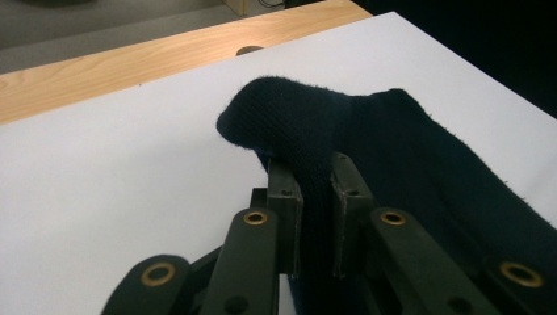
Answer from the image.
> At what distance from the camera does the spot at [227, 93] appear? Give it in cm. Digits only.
28.6
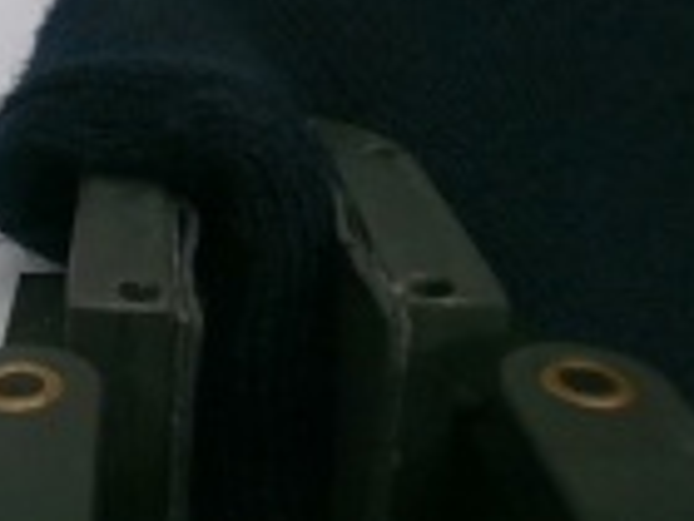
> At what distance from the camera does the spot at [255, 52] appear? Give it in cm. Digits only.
10.2
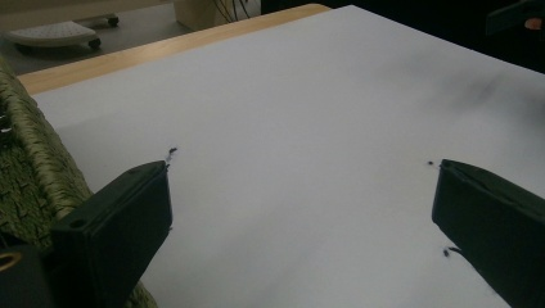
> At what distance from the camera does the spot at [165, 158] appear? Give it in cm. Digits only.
26.1
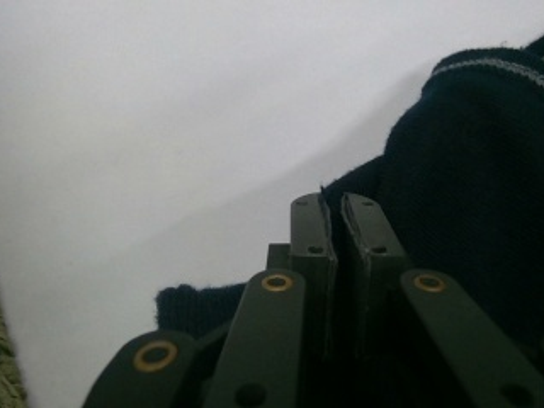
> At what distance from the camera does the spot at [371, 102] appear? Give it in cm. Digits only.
17.3
